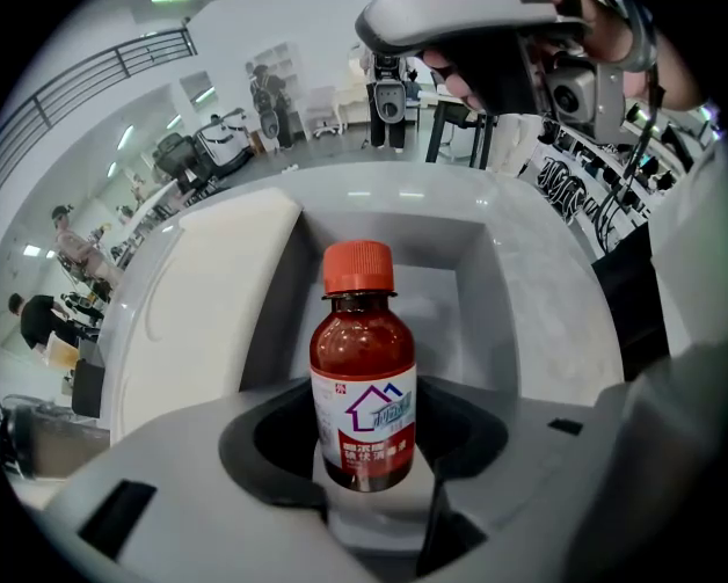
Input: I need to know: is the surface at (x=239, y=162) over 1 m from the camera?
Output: Yes.
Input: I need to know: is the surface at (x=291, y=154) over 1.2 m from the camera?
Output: Yes.
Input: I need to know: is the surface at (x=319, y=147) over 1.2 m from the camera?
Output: Yes.
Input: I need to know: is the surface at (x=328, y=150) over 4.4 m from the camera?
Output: No.
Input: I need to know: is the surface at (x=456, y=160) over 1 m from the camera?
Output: Yes.
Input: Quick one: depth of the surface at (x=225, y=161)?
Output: About 2.39 m from the camera.
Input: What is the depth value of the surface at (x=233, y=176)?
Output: It's roughly 2.51 m from the lens.
